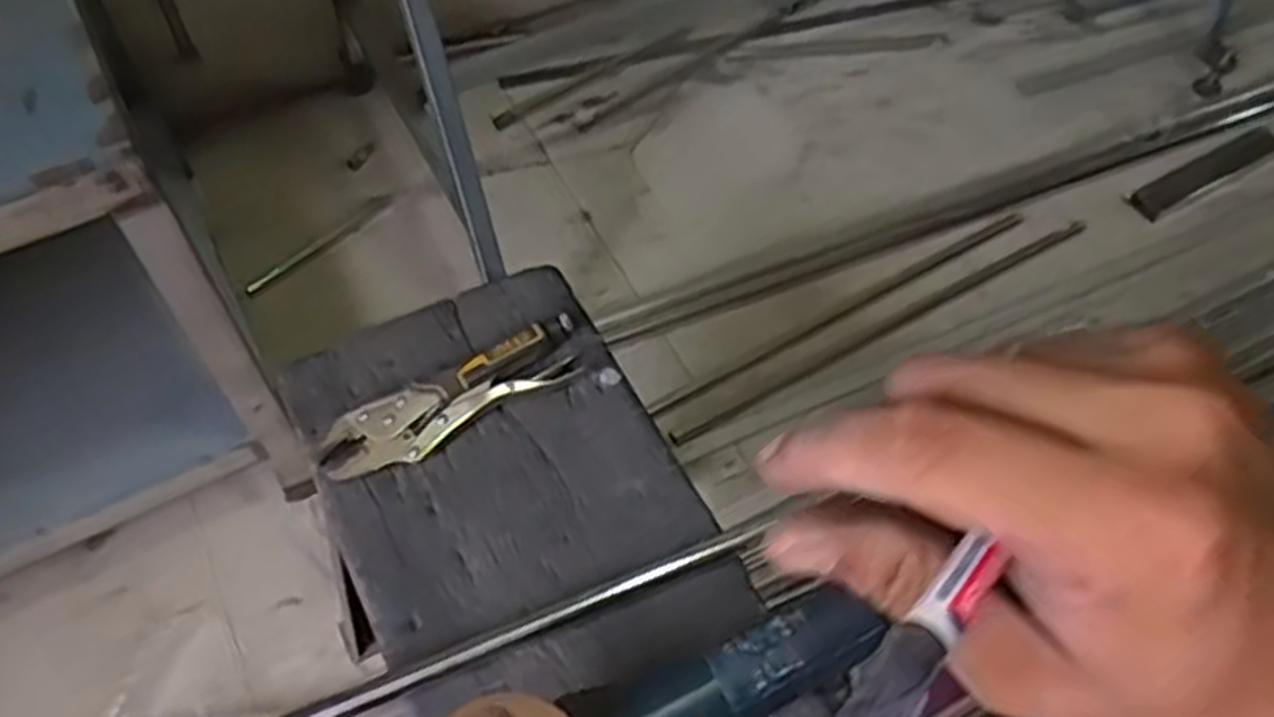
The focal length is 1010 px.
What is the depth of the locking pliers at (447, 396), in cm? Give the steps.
Opposite edges: (320, 467), (571, 347)
Real size across the view: about 21.4 cm
Apparent size = sqrt((571 - 320)^2 + (467 - 347)^2) = 278 px
Distance from the camera = focal length * real size / apparent size = 1010 * 21.4 / 278 = 77.7 cm
